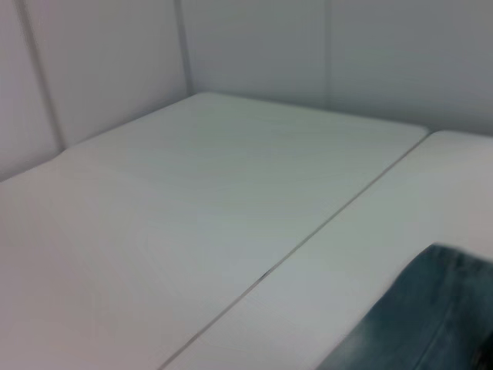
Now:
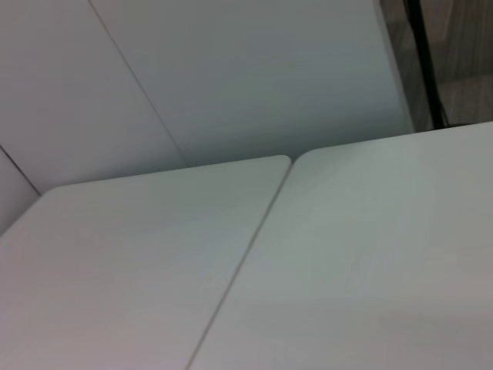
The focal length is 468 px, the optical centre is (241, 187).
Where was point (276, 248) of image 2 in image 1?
[405, 178]
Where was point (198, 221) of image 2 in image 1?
[337, 145]
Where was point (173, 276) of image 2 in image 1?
[312, 170]
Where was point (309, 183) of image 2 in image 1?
[441, 148]
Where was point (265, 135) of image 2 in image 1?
[409, 107]
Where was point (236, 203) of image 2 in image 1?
[372, 143]
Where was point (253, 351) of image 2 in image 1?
[377, 225]
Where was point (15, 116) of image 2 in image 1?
[208, 20]
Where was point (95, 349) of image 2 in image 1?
[244, 191]
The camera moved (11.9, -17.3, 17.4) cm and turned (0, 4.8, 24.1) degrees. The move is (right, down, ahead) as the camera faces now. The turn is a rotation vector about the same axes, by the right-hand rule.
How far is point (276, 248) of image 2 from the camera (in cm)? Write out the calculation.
Same point in image 1: (405, 178)
Lens distortion: small
With the camera's turn undone = (405, 178) rotated by (0, -4.8, -24.1) degrees = (346, 122)
Shift in y = 122 − 248 = -126 px
Pixels from centre = 122 − 187 = -65 px
Depth = (focal length × move down − pixels from centre × move ahead) / shift = (468 × (-17.3) − (-65) × 17.4) / (-126) = (-8096.4 − (-1131)) / (-126) = -6965.4 / (-126) = 55.3 cm
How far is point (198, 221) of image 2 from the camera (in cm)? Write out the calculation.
Same point in image 1: (337, 145)
Lens distortion: small
With the camera's turn undone = (337, 145) rotated by (0, -4.8, -24.1) degrees = (273, 118)
Shift in y = 118 − 221 = -103 px
Pixels from centre = 118 − 187 = -69 px
Depth = (focal length × move down − pixels from centre × move ahead) / shift = (468 × (-17.3) − (-69) × 17.4) / (-103) = (-8096.4 − (-1200.6)) / (-103) = -6895.8 / (-103) = 66.9 cm
